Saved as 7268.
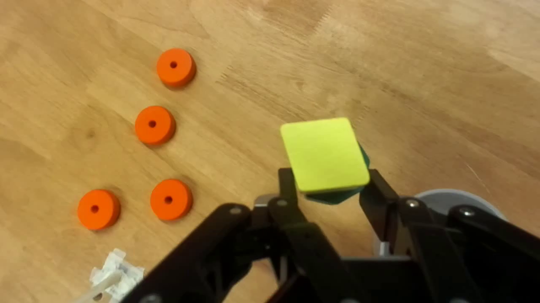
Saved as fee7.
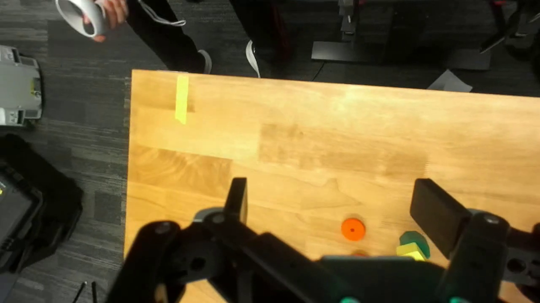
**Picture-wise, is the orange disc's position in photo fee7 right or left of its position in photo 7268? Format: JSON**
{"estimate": "right"}

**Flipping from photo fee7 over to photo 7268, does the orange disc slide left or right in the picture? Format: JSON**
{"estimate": "left"}

